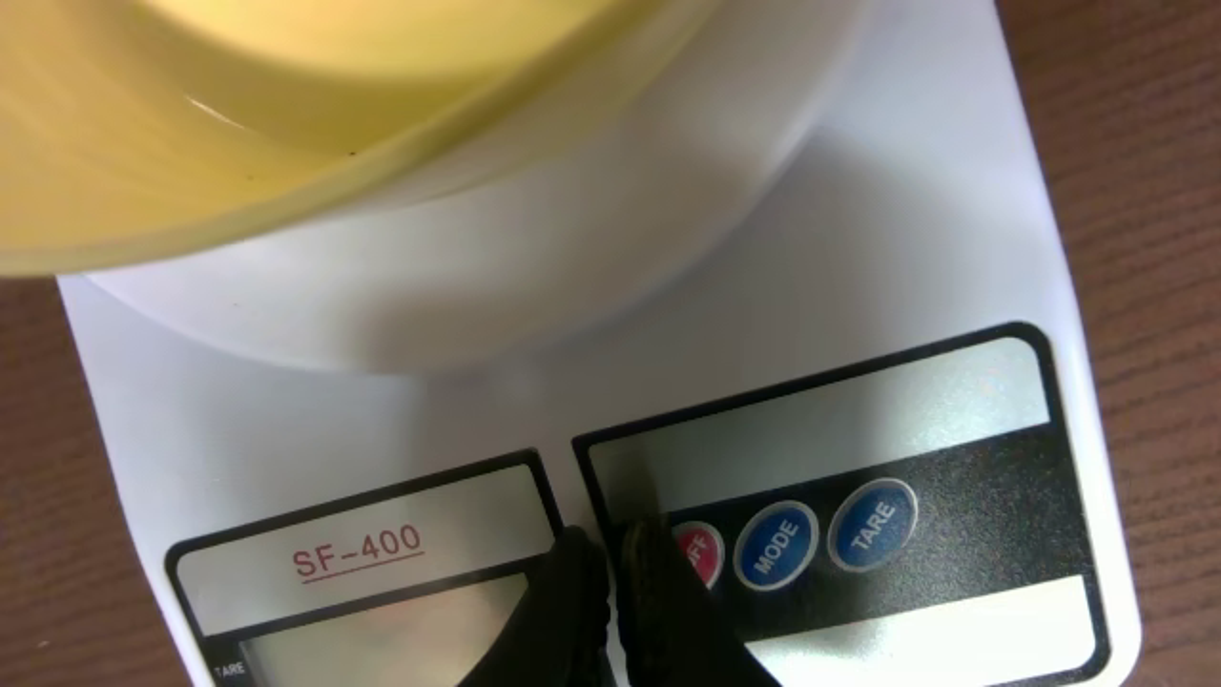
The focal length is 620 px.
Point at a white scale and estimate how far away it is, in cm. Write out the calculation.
Pixel: (828, 403)
Edge pixels: (148, 580), (1078, 321)
Apparent size = √((1078 - 148)² + (580 - 321)²) = 965 px
True size ≈ 14.9 cm
Depth = focal length × true size / apparent size = 620 × 14.9 / 965 = 9.6 cm
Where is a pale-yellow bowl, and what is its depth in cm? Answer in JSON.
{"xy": [193, 130], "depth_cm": 7.5}
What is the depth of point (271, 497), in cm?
9.9
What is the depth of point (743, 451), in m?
0.090
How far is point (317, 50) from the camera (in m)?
0.074
